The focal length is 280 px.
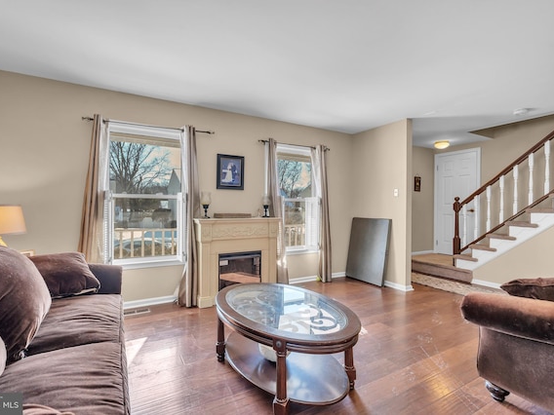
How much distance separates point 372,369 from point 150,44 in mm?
3035

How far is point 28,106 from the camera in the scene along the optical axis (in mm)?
2698

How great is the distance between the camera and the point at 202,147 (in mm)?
3617

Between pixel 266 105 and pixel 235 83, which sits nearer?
pixel 235 83

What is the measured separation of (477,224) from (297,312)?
13.5 feet

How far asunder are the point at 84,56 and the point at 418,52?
2.85 m

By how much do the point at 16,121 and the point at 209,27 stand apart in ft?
7.29

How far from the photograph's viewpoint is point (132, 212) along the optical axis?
10.8ft

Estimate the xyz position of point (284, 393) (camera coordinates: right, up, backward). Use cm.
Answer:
(4, -101, -152)

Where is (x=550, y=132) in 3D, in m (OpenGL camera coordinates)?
(4.12, 1.14, -4.35)

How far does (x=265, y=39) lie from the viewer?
2.15 metres

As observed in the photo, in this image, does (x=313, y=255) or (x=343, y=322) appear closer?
(x=343, y=322)

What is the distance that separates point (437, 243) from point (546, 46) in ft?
14.5

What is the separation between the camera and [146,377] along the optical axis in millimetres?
1889

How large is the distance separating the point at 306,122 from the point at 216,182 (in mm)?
1723

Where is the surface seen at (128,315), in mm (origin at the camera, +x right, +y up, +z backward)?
(-1624, -1174, -2976)

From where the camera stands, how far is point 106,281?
2110 mm

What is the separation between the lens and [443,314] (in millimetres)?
3191

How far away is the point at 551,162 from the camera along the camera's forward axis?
14.1ft

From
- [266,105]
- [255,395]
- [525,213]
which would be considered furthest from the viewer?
[525,213]

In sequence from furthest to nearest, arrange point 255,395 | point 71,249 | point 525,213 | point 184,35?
point 525,213 > point 71,249 > point 184,35 > point 255,395

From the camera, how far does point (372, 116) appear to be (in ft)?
13.2

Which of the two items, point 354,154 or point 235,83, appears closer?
point 235,83
